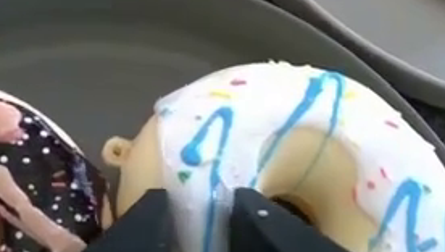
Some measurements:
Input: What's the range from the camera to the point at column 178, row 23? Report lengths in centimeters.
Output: approximately 15.0 centimeters
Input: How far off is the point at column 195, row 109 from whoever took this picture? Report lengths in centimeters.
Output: approximately 10.7 centimeters
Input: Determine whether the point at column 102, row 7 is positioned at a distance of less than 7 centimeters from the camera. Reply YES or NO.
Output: NO
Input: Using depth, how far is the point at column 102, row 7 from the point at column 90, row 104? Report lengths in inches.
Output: approximately 1.1 inches
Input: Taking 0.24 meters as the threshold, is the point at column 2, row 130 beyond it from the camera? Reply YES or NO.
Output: NO
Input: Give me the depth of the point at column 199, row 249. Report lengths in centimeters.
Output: approximately 9.5 centimeters
